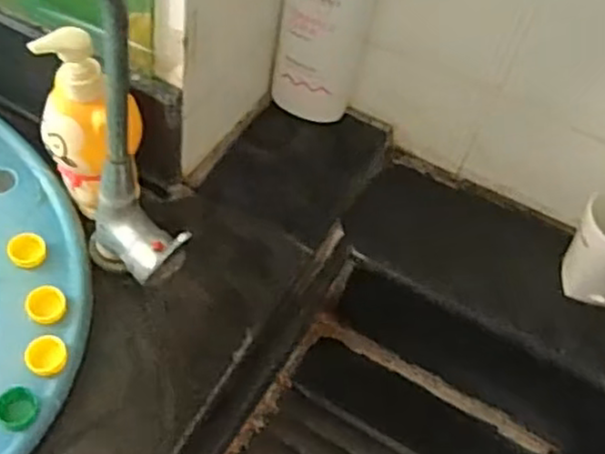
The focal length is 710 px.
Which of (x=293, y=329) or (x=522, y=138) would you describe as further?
(x=522, y=138)

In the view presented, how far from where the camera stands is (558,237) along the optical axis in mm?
758

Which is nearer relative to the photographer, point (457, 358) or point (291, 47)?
point (291, 47)

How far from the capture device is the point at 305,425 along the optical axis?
2.406ft

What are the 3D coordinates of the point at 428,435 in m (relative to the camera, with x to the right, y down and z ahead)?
(0.140, 0.235, 0.819)

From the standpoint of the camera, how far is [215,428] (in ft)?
1.84

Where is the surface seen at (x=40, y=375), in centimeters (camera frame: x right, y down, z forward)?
(-20.1, 11.4, 52.5)

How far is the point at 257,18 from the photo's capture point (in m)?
0.68

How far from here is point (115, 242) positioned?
1.868ft

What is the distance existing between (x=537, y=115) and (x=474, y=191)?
10.7 cm

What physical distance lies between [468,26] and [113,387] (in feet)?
1.50

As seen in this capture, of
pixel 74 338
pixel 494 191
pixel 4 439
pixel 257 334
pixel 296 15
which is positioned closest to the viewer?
pixel 4 439

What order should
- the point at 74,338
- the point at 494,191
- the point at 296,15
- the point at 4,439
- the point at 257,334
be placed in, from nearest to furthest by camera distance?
the point at 4,439, the point at 74,338, the point at 257,334, the point at 296,15, the point at 494,191

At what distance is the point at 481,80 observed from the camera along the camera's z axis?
71.3 centimetres

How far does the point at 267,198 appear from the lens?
0.68 m

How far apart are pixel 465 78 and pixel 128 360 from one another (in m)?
0.42

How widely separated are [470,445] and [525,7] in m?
0.46

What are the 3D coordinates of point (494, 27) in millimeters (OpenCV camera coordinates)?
(175, -183, 672)

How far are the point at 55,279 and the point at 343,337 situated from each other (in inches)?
14.17

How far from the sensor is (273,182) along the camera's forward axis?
2.246ft

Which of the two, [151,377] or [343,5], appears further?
[343,5]

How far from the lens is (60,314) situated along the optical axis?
1.820ft

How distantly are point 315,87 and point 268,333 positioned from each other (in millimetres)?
275
